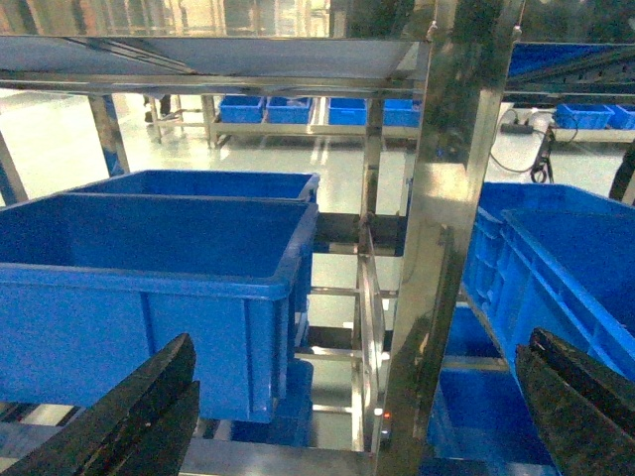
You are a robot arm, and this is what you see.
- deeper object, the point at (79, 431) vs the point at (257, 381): The point at (257, 381)
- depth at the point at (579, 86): 51.4 cm
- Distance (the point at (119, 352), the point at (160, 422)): 36.5 cm
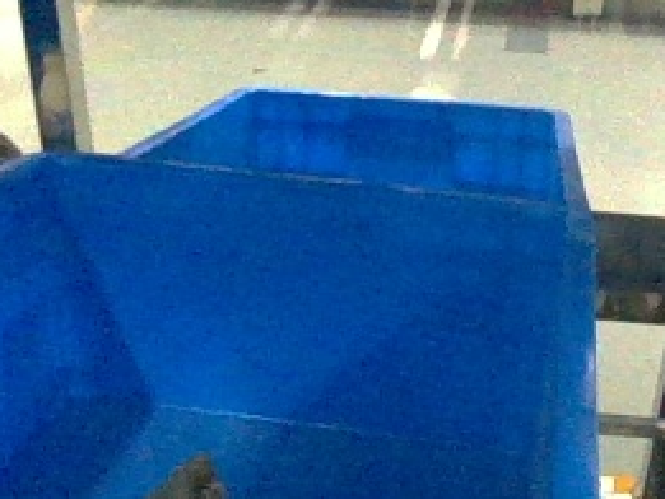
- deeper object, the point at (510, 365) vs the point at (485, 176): The point at (485, 176)
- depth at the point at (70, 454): 61.2 cm
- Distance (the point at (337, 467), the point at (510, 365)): 11.8 cm
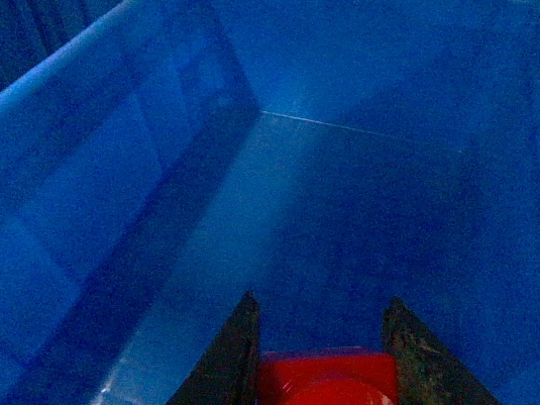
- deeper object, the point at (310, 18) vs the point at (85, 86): The point at (310, 18)
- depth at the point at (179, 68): 39.1 cm
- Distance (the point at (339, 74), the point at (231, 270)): 22.7 cm
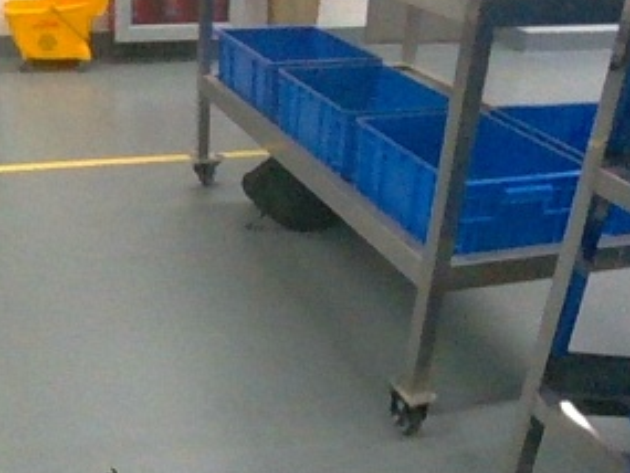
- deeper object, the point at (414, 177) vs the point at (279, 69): The point at (279, 69)
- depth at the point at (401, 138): 216.0 cm
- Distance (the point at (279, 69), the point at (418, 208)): 75.0 cm
